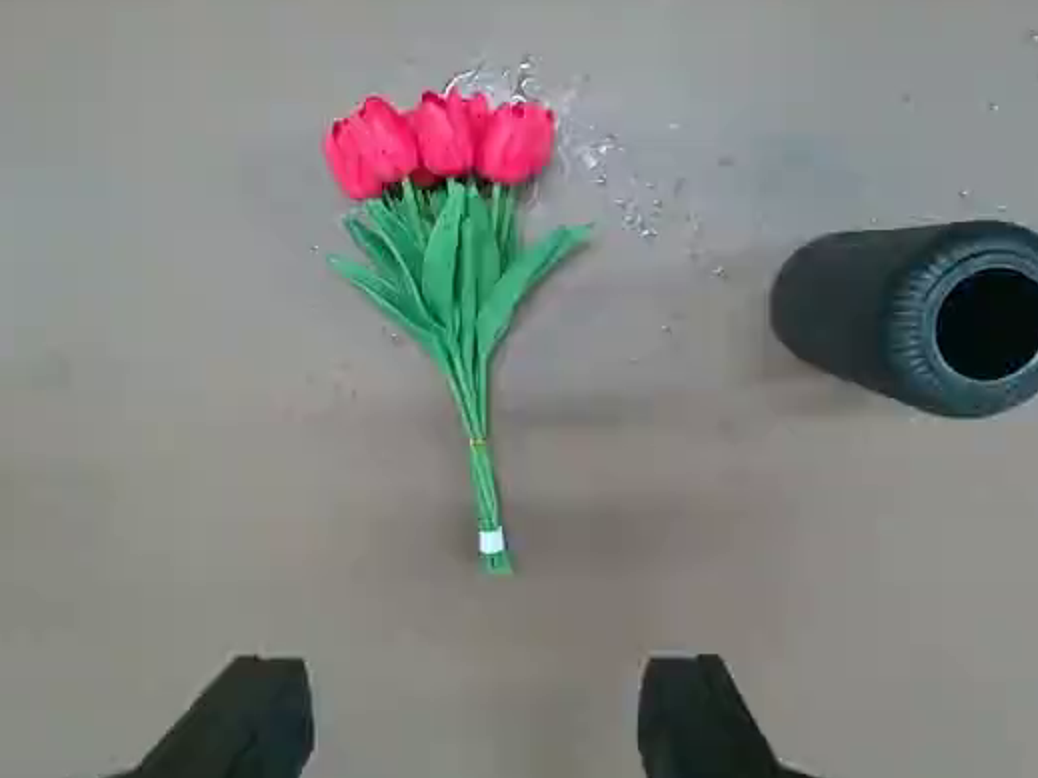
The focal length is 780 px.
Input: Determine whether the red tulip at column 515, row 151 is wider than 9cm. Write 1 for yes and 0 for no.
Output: 0
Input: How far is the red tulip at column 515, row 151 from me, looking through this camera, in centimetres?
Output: 48.8
